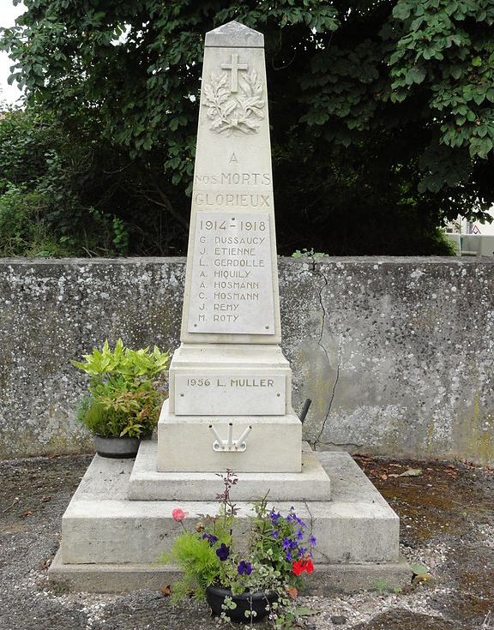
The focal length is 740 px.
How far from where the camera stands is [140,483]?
3.91m

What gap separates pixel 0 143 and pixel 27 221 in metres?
1.68

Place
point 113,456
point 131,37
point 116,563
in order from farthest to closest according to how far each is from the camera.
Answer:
point 131,37 > point 113,456 > point 116,563

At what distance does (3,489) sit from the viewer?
17.0 feet

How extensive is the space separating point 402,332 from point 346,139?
6.08ft

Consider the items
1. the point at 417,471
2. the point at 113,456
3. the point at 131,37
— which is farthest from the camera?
the point at 131,37

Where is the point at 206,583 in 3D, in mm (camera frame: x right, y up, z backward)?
(-183, -1209, -3328)

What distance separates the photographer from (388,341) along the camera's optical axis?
582cm

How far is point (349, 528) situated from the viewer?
3.79 m

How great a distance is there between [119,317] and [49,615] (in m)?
2.72

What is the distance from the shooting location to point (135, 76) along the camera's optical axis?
6.77 meters

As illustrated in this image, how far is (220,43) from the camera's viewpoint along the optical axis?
412cm

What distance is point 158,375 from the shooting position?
5762 mm

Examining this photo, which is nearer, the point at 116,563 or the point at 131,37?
the point at 116,563

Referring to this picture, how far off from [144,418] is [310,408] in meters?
1.62

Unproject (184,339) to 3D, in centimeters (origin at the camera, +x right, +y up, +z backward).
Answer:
(-35, -14, -419)

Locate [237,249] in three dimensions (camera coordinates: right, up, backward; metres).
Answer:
(-0.05, 0.37, -4.16)

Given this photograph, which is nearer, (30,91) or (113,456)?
(113,456)

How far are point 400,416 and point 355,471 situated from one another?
1.45 metres

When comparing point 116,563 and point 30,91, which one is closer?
point 116,563

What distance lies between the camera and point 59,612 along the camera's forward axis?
3471 mm

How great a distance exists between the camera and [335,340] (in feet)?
19.1

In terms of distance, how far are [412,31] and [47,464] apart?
14.2 ft
